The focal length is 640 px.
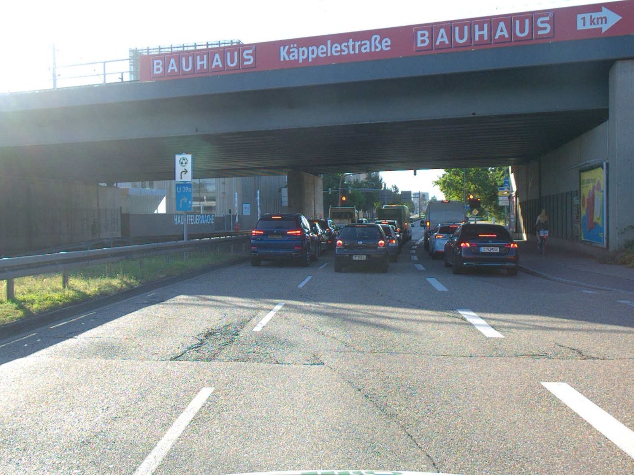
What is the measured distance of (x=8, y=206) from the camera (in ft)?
141

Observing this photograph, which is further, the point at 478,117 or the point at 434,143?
the point at 434,143

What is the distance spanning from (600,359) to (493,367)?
141cm

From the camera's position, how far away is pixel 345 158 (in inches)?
1565

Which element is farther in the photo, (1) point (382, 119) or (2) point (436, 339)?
(1) point (382, 119)

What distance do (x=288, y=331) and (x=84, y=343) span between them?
2.64 m

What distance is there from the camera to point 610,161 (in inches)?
828

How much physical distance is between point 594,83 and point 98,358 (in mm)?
20312

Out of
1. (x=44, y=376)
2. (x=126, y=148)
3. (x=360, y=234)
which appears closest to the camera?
(x=44, y=376)

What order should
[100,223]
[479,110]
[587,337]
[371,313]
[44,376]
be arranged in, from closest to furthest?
1. [44,376]
2. [587,337]
3. [371,313]
4. [479,110]
5. [100,223]

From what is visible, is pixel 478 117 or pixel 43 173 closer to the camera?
pixel 478 117

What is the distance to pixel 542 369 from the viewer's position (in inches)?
264

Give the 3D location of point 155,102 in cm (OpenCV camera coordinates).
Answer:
(-690, -551, 2736)

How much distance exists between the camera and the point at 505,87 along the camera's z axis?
2301 cm

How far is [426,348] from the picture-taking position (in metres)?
7.82

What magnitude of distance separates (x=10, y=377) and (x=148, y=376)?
1.29m

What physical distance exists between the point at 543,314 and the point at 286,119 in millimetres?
16994

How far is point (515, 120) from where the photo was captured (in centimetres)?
2457

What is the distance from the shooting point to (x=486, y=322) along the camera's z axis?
32.1 feet

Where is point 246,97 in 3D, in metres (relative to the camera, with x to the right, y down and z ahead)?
(-2.91, -5.48, 26.31)

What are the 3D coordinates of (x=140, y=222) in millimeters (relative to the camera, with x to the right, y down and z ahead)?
(-17864, -1443, 64730)

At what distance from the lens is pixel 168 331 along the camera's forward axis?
8.69m

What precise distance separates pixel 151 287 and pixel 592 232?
16438mm
